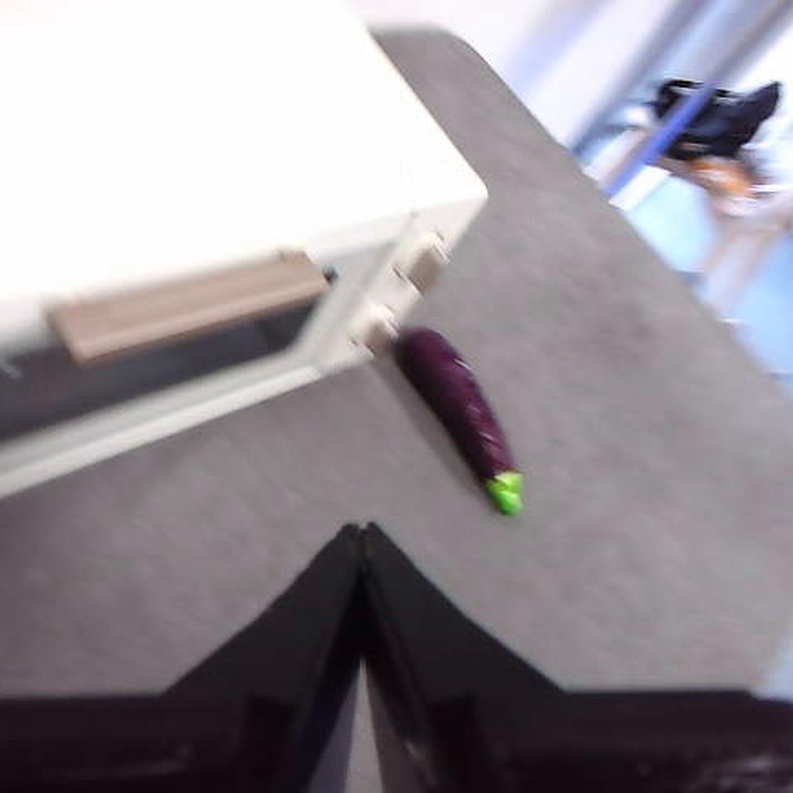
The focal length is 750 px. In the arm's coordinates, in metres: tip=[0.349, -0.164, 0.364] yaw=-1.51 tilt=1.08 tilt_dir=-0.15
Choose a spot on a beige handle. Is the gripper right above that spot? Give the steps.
Beige handle: pixel (99, 329)
Where the gripper would land: below the image
Error right in the image ≈ -0.062 m
Error up in the image ≈ 0.165 m
Image right, in the arm's axes = (cos(yaw), sin(yaw)) = (cos(-1.51), sin(-1.51)) = (0.061, -0.998)
Image up, in the arm's axes = (-sin(yaw), cos(yaw)) = (0.998, 0.061)
Move = error right × image right + error up × image up = -0.062 × (0.061, -0.998) + 0.165 × (0.998, 0.061) = (0.161, 0.072) m
Target = tip + move = (0.349, -0.164) + (0.161, 0.072) = (0.510, -0.092) m
Distance to move = √(0.161² + 0.072²) = 0.176 m
Lined up (within 0.02 m)? 0.176 ≥ 0.02, so no
